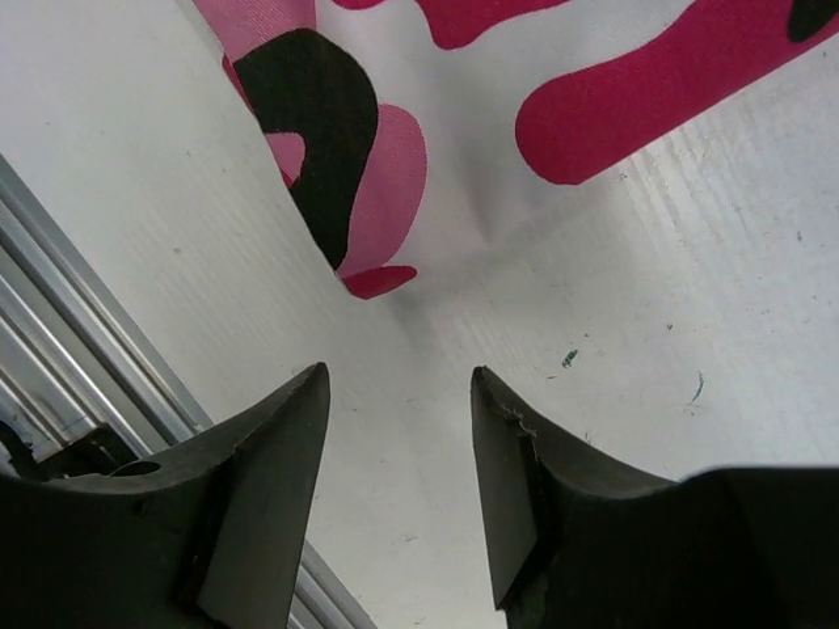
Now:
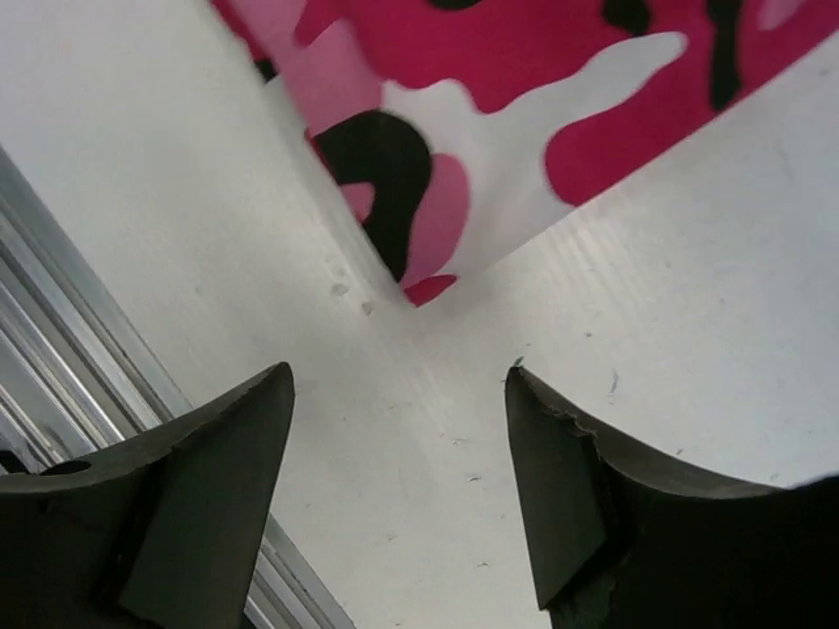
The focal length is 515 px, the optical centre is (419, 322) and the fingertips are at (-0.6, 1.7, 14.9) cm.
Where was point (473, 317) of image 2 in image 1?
[513, 297]
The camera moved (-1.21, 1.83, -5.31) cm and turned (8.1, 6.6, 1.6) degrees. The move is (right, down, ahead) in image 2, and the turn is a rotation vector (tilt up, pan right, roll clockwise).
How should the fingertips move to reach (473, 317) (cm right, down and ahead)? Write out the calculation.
Same point in image 1: (513, 297)
Lens distortion: small
Without the rotation = (513, 297) rotated by (-8.1, -6.6, -1.6) degrees = (453, 368)
Disparity in y = 368 - 317 = 51 px
Pixels from centre = 368 - 322 = 46 px
Depth = (focal length × move down - pixels from centre × move ahead) / disparity = (515 × 1.83 - 46 × (-5.31)) / 51 = (942.45 - (-244.26)) / 51 = 1186.71 / 51 = 23.3 cm
Right of the camera = (x - centre x) × depth / focal length = (473 - 419) × 23.3 / 515 = 2.4 cm
Down from the camera = (y - centre y) × depth / focal length = (317 - 322) × 23.3 / 515 = -0.2 cm
Offset = (right, down, depth) - fingertips = (2.4, -0.2, 23.3) - (-0.6, 1.7, 14.9) = (3.0, -1.9, 8.4) cm
Would the fingertips close on that exact spot? no
